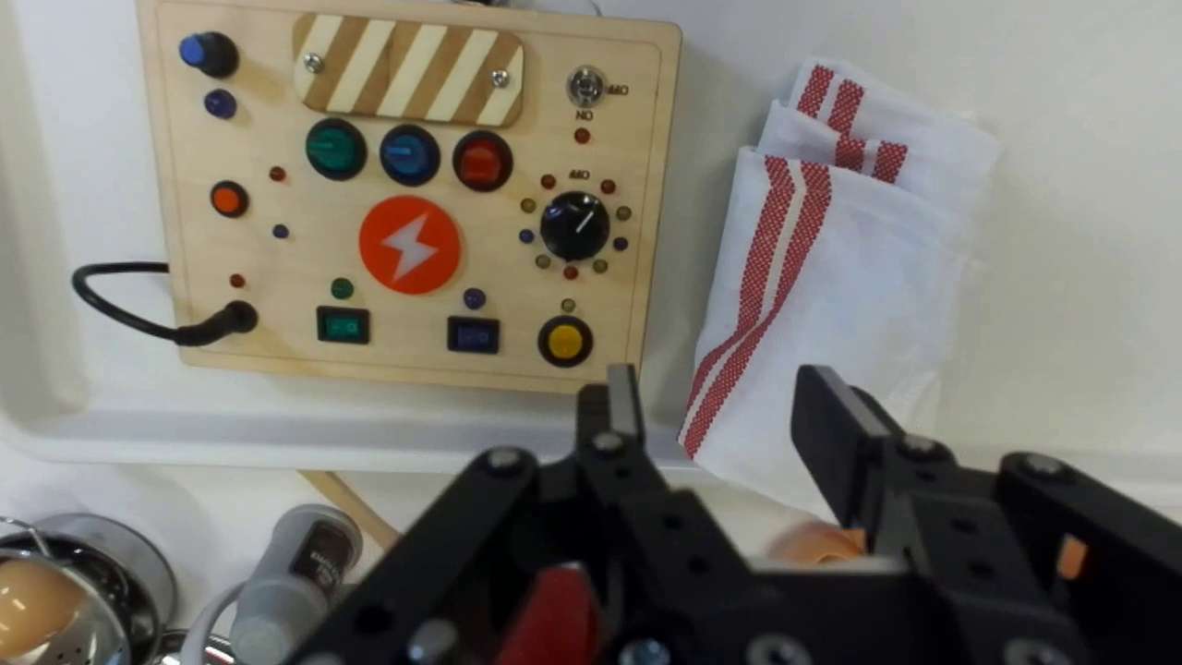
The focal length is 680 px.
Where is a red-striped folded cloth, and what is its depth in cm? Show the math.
Position in the image: (841, 259)
Edge pixels: (716, 262), (954, 322)
Size in the image = sqrt((954 - 716)^2 + (322 - 262)^2) = 245 px
Real size ≈ 8.9 cm
Distance from the camera = focal length * real size / size in the image = 680 * 8.9 / 245 = 24.7 cm
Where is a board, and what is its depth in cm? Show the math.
Position in the image: (503, 225)
Edge pixels: (157, 168), (658, 213)
Size in the image = sqrt((658 - 157)^2 + (213 - 168)^2) = 503 px
Real size ≈ 19.2 cm
Distance from the camera = focal length * real size / size in the image = 680 * 19.2 / 503 = 26.0 cm
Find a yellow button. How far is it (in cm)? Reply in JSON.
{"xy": [565, 342], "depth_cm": 27.9}
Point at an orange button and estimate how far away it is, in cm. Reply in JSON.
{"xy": [227, 199], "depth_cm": 25.9}
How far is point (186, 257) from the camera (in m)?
0.270
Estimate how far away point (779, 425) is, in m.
0.254
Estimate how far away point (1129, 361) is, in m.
0.306
